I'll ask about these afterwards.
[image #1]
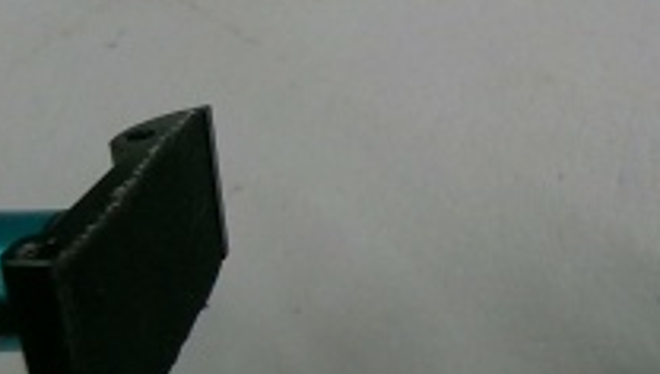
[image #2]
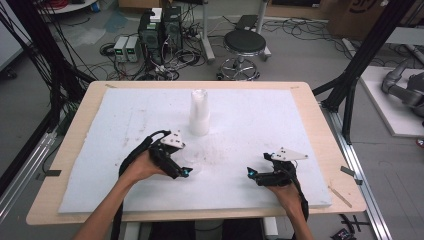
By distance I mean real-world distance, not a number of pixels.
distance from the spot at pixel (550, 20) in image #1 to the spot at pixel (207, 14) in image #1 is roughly 0.085 m
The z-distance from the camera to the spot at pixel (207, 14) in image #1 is 0.176 m.
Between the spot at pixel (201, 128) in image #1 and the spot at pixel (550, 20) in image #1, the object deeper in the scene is the spot at pixel (550, 20) in image #1.
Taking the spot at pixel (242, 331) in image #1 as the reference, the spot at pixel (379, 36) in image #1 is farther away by 0.035 m.
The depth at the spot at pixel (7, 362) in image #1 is 0.112 m.
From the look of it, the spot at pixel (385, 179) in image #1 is 0.136 m from the camera.
